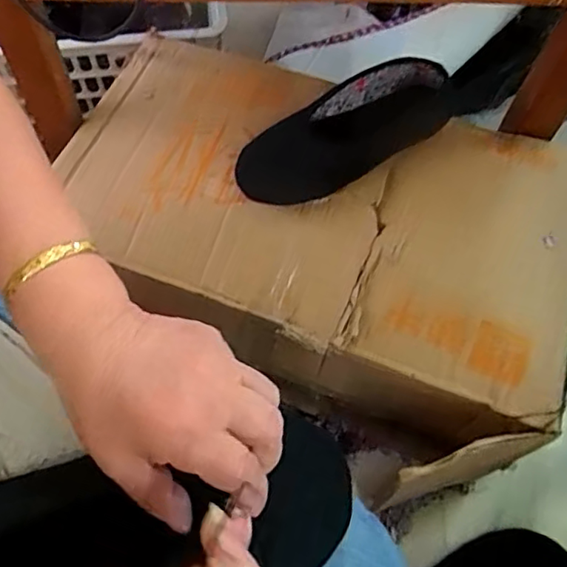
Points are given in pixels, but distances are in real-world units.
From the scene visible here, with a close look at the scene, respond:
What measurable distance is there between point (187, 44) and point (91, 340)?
0.531 metres

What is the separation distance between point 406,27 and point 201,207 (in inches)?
22.22

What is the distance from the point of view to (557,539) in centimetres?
76.6

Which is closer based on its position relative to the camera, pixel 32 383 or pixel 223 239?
pixel 32 383

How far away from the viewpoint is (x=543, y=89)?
2.003ft

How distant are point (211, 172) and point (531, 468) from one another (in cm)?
54.0

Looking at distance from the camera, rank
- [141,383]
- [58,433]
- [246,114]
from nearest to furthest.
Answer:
[141,383] < [58,433] < [246,114]

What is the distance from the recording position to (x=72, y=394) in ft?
0.977

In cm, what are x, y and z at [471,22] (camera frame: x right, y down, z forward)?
(29.1, -41.3, 89.8)

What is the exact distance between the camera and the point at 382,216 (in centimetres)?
58.1

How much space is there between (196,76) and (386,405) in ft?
1.419

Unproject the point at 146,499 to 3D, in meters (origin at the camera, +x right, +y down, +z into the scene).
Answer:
(-0.074, 0.111, 0.315)

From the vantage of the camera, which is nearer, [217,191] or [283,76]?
[217,191]

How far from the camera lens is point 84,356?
291 mm

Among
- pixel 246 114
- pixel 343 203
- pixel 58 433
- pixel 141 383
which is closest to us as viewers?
pixel 141 383

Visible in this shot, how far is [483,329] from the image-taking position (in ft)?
1.826

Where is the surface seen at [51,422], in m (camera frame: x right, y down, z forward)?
(-0.149, 0.086, 0.367)

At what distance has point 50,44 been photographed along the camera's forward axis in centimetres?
56.1

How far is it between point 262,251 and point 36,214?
29.9 centimetres

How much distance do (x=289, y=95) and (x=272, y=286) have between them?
0.785ft

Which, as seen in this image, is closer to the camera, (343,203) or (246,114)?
(343,203)

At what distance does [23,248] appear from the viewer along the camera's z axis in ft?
1.016

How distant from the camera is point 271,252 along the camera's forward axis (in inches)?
23.01
